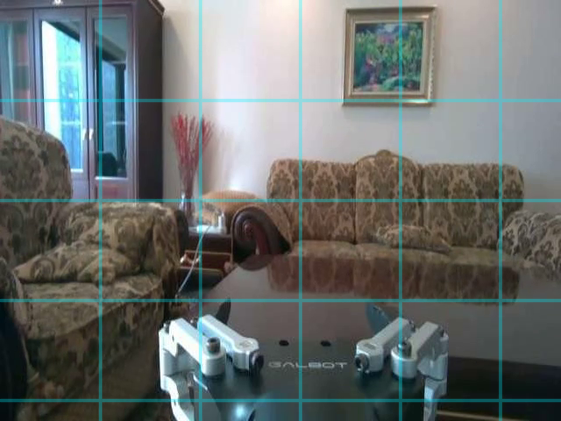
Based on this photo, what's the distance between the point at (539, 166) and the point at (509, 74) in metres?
I get 0.66 meters.
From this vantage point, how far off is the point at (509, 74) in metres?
It's 2.49 meters away.
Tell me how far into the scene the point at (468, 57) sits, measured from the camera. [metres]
About 2.52 meters.
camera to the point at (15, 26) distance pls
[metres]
2.60 meters from the camera.
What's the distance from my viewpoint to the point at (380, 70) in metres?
That's 2.61 meters.
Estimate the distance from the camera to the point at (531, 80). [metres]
Close to 2.47 meters.
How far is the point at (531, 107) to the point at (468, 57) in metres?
It's about 0.63 meters.
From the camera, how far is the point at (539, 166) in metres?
Close to 2.48 meters.
